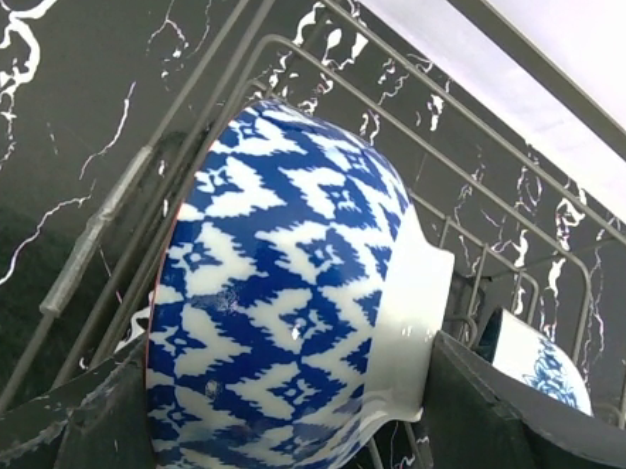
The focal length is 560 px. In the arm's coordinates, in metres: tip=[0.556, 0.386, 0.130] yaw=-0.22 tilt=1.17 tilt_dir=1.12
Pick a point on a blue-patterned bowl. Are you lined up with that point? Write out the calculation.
Blue-patterned bowl: pixel (300, 299)
Where the gripper would land if lowered straight down: (295, 343)
Offset right in the image ~ -0.014 m
Offset up in the image ~ 0.005 m
Image right, in the arm's axes = (cos(yaw), sin(yaw)) = (cos(-0.22), sin(-0.22)) = (0.976, -0.218)
Image up, in the arm's axes = (-sin(yaw), cos(yaw)) = (0.218, 0.976)
Move = offset right * image right + offset up * image up = -0.014 * (0.976, -0.218) + 0.005 * (0.218, 0.976) = (-0.013, 0.008) m
Goal = tip + move = (0.556, 0.386) + (-0.013, 0.008) = (0.543, 0.394) m
Length of the move = sqrt((-0.013)**2 + 0.008**2) = 0.015 m
Lined up (within 0.02 m)? 0.015 < 0.02, so yes
